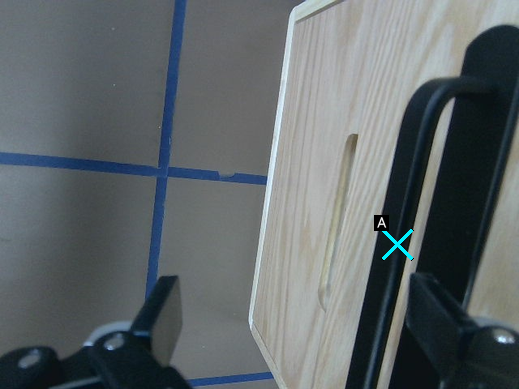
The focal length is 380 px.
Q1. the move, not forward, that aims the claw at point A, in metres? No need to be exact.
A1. right: 0.04 m and up: 0.02 m

